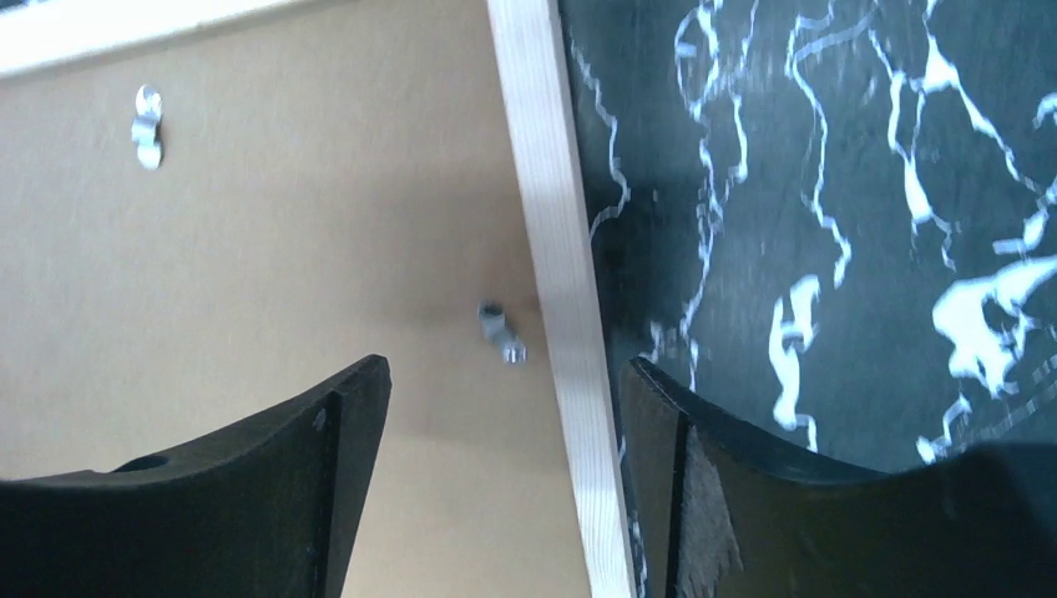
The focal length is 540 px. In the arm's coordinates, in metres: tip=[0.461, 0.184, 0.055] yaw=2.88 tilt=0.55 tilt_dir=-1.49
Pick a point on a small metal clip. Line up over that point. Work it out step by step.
Small metal clip: pixel (148, 99)
Going straight down, the gripper lands at: (520, 330)
Gap right in the picture ≈ -0.116 m
Gap up in the picture ≈ 0.071 m
Picture right, in the arm's axes = (cos(yaw), sin(yaw)) = (cos(2.88), sin(2.88)) = (-0.966, 0.259)
Picture up, in the arm's axes = (-sin(yaw), cos(yaw)) = (-0.259, -0.966)
Move = gap right × picture right + gap up × picture up = -0.116 × (-0.966, 0.259) + 0.071 × (-0.259, -0.966) = (0.094, -0.099) m
New position = tip + move = (0.461, 0.184) + (0.094, -0.099) = (0.555, 0.085) m
Length of the move = √(0.094² + (-0.099)²) = 0.137 m
Lined up before the move (within 0.02 m)? 0.137 ≥ 0.02, so no
